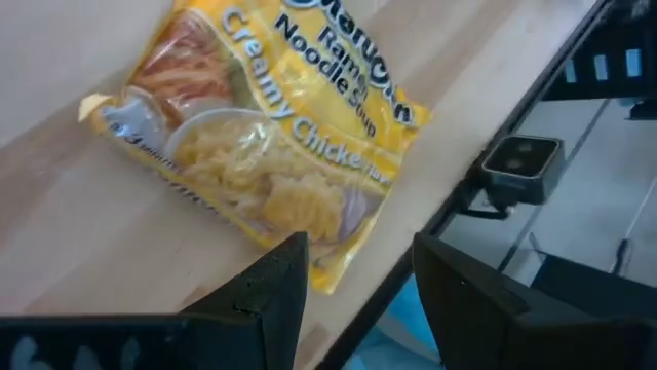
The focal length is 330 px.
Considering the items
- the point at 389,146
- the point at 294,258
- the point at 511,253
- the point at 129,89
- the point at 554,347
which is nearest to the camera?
the point at 554,347

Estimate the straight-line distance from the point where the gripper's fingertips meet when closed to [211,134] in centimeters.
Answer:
6.8

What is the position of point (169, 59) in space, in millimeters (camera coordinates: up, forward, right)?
(46, 117, -57)

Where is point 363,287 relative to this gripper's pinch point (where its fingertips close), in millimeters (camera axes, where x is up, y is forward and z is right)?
(-47, 114, 12)

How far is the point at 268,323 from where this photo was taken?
0.063m

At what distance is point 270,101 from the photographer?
129 millimetres

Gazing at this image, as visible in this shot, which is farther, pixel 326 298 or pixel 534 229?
pixel 534 229

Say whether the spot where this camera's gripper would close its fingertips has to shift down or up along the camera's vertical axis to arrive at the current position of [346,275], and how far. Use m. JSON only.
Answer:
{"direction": "down", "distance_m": 0.037}

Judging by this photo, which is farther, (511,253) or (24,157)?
(511,253)

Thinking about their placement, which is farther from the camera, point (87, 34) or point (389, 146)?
point (389, 146)

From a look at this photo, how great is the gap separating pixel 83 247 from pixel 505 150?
0.886 feet

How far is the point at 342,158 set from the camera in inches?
6.05

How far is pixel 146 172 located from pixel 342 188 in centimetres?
8.6

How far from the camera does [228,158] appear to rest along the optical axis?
0.125 m

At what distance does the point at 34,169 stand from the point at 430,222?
22.8 cm

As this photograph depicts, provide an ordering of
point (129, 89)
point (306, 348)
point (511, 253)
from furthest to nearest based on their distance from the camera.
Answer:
point (511, 253) > point (306, 348) > point (129, 89)

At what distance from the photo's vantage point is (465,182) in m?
0.261

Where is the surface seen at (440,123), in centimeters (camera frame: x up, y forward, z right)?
(4.7, 24.0, 7.9)

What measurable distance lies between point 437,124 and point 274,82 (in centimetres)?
14.8

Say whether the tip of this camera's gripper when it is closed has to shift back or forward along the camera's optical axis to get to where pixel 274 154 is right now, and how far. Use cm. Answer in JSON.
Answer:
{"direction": "forward", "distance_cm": 2.4}

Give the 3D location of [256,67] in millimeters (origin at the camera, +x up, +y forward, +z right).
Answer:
(45, 125, -28)

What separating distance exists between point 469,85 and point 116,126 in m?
0.235

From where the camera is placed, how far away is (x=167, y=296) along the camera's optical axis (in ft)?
0.504

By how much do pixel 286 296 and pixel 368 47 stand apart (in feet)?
0.400

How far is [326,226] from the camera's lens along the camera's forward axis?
155 mm

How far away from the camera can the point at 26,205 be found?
0.120 metres

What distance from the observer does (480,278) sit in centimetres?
7.3
